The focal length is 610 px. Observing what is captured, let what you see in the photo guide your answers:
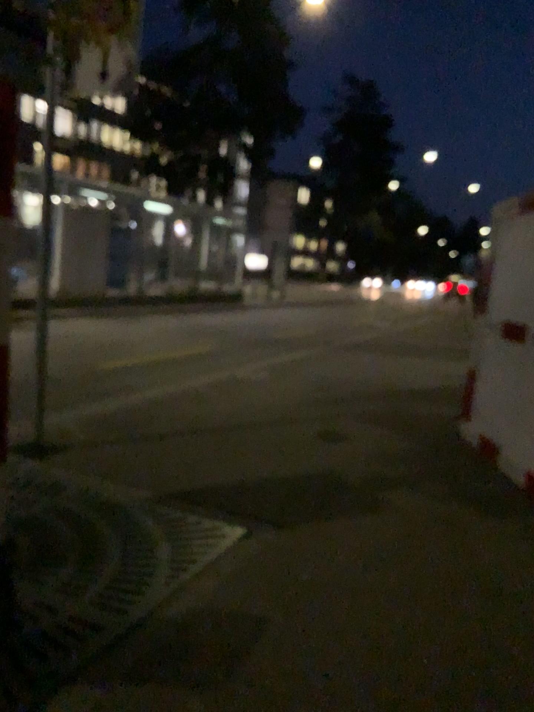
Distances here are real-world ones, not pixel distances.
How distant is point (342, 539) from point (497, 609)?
2.71ft

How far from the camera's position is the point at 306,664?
83.8 inches

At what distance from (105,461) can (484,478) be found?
8.75ft

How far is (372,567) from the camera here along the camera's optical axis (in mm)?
2883

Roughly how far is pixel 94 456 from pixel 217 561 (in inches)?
62.0

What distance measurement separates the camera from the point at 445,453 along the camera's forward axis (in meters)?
4.93

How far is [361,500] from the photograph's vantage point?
3.73 metres

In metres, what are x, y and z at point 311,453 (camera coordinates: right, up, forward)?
(0.35, -0.81, 4.65)

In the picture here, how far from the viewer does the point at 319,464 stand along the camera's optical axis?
4.38 m

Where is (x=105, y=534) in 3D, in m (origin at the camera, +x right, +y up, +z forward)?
(-0.80, -0.92, 3.01)

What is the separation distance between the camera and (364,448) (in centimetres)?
493

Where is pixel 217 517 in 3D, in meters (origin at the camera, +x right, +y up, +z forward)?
(-0.27, -0.93, 3.32)

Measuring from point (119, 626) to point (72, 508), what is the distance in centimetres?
106

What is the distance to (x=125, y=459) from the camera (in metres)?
4.09

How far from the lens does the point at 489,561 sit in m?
3.04

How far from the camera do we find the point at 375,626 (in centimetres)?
240
